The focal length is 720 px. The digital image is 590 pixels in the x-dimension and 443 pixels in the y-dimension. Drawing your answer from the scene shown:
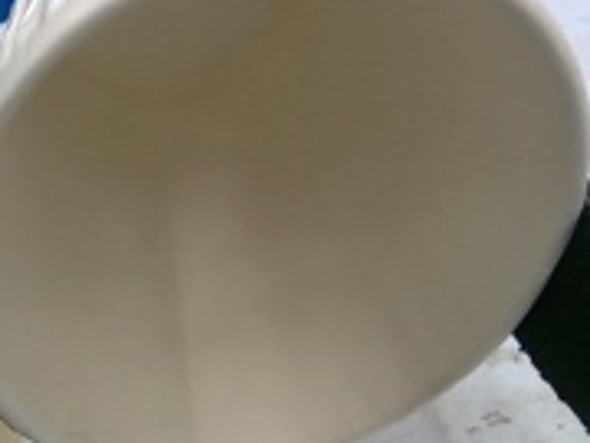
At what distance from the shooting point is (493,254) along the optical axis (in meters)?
0.10

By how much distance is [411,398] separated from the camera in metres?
0.11

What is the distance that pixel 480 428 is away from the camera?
252mm

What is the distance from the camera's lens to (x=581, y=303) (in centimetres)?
9.6

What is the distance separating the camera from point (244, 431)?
0.10 m

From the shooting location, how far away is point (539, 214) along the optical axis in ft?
0.31
